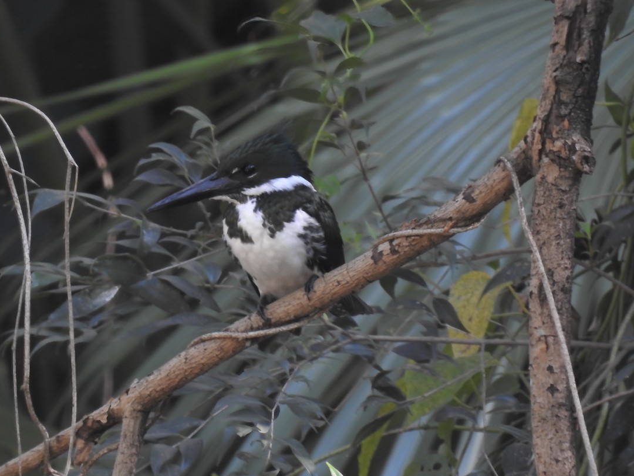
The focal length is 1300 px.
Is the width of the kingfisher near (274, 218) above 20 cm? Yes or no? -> no
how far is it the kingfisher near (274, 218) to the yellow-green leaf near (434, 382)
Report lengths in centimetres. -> Going straight from the kingfisher near (274, 218) to the yellow-green leaf near (434, 382) covers 17.9 cm.
